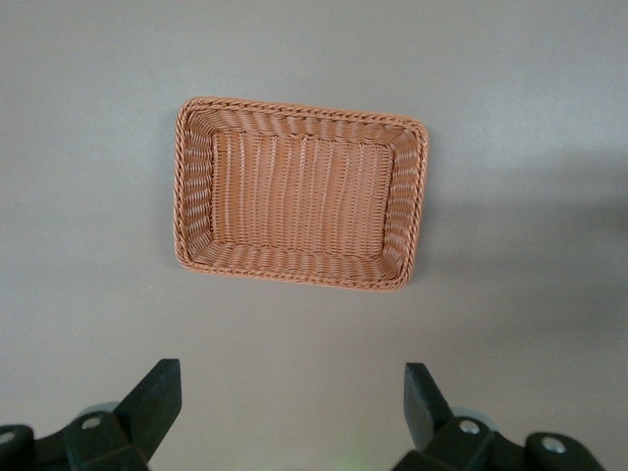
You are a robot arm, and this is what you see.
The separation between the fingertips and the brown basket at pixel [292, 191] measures 44 cm.
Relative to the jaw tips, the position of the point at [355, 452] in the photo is lower.
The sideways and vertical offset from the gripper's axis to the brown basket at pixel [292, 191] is 3 cm to the left and 10 cm up.
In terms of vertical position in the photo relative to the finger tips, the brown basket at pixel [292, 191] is further up.
